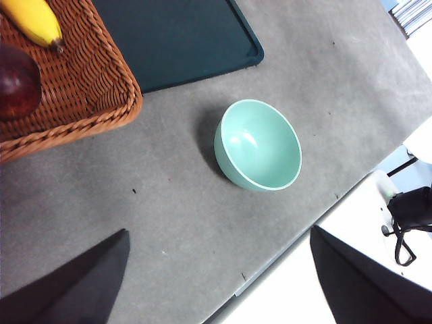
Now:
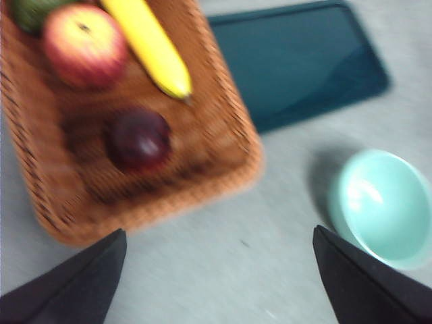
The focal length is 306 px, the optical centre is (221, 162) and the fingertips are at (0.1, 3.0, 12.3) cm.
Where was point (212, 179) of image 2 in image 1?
[90, 119]
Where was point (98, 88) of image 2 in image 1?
out of view
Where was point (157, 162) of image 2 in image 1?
[24, 98]
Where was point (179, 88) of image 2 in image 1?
[49, 34]
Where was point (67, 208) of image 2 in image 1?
out of view
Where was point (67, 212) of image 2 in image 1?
out of view
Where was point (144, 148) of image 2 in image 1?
[7, 83]
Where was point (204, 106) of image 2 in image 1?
[79, 55]
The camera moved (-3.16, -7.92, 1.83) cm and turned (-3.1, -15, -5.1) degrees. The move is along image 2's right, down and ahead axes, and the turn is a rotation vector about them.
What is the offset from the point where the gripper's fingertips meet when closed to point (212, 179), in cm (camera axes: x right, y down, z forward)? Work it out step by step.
Match in image 1: (90, 119)
Lens distortion: small
Without the rotation = (90, 119) rotated by (3.1, 15, 5.1) degrees = (181, 98)
Parallax in y = 98 - 179 = -81 px
Pixels from centre = 98 - 162 = -64 px
Depth = (focal length * move down - pixels from centre * move ahead) / parallax = (306 * (-7.92) - (-64) * 1.83) / (-81) = (-2423.52 - (-117.12)) / (-81) = -2306.4 / (-81) = 28.5 cm
Right of the camera = (x - centre x) * depth / focal length = (212 - 221) * 28.5 / 306 = -0.8 cm
Down from the camera = (y - centre y) * depth / focal length = (179 - 162) * 28.5 / 306 = 1.6 cm
Offset = (right, down, depth) - fingertips = (-0.8, 1.6, 28.5) - (0.1, 3.0, 12.3) = (-0.9, -1.4, 16.2) cm
Between the fingers? no
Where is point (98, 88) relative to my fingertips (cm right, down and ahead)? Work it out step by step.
Match in image 1: out of view, so can't triangulate
Depth by eye ~ 29.4 cm
Right of the camera = (x - centre x) * depth / focal length = (98 - 221) * 29.4 / 306 = -11.8 cm
Down from the camera = (y - centre y) * depth / focal length = (88 - 162) * 29.4 / 306 = -7.1 cm
Offset = (right, down, depth) - fingertips = (-11.8, -7.1, 29.4) - (0.1, 3.0, 12.3) = (-11.9, -10.1, 17.1) cm
Between the fingers? no
